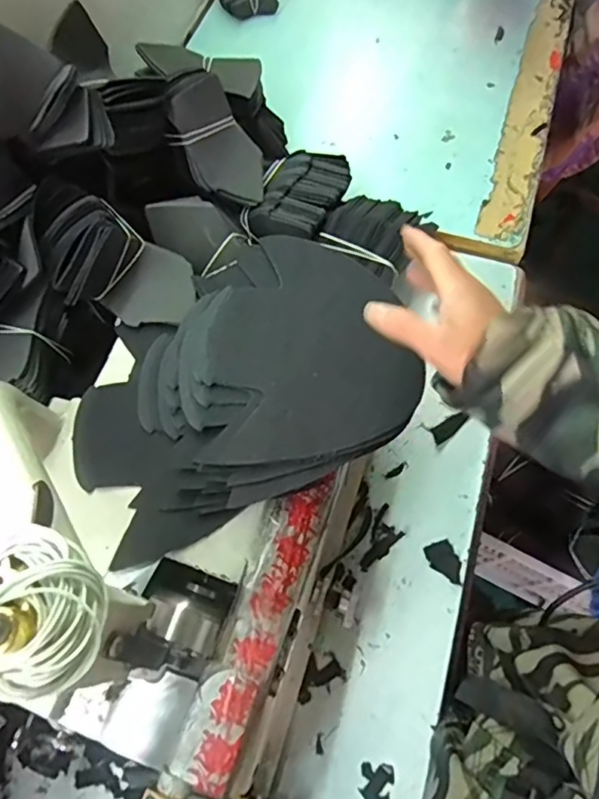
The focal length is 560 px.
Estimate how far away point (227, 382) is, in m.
0.416
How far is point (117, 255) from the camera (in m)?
0.456
